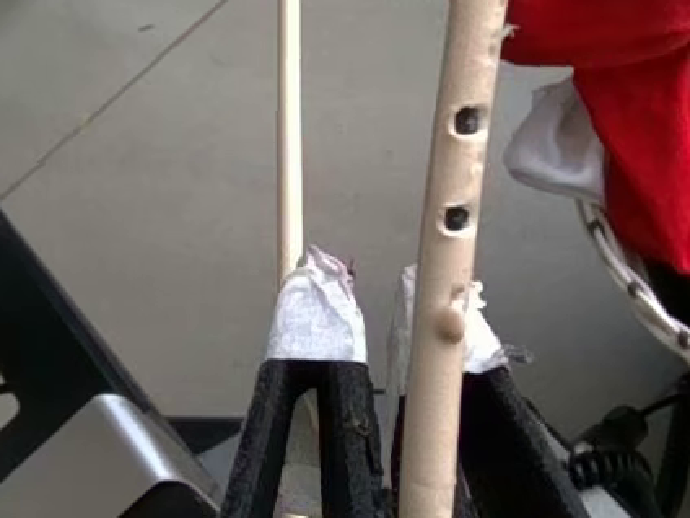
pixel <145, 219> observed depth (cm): 106.5
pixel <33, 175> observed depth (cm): 112.4
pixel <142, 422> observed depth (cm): 46.3
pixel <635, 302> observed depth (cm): 56.2
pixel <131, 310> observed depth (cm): 103.3
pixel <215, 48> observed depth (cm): 111.2
